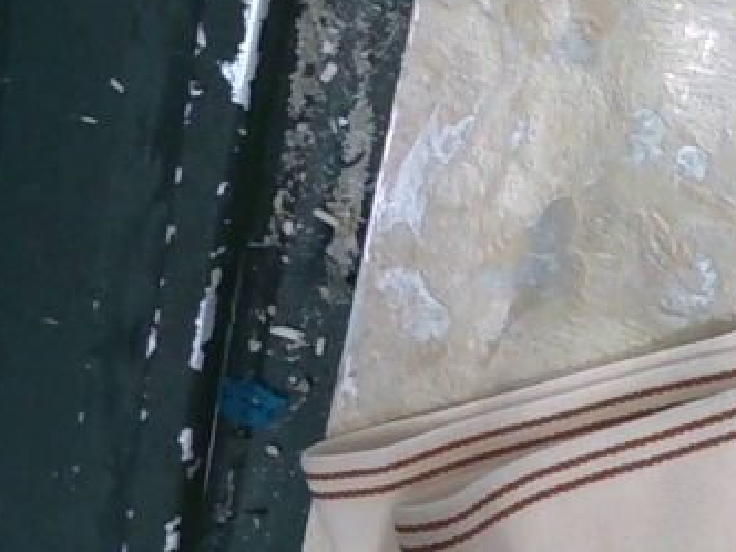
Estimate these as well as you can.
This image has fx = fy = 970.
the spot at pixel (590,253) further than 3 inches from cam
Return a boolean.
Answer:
true
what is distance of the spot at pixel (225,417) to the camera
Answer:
~6.9 inches
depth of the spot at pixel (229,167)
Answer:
~6.3 inches
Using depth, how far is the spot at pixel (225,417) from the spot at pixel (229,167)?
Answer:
~1.8 inches
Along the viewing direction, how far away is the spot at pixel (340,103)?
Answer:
~6.2 inches
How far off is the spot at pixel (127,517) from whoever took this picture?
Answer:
~7.0 inches
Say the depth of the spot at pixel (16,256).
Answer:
~6.6 inches
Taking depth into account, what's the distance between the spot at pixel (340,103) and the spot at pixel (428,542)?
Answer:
~2.9 inches
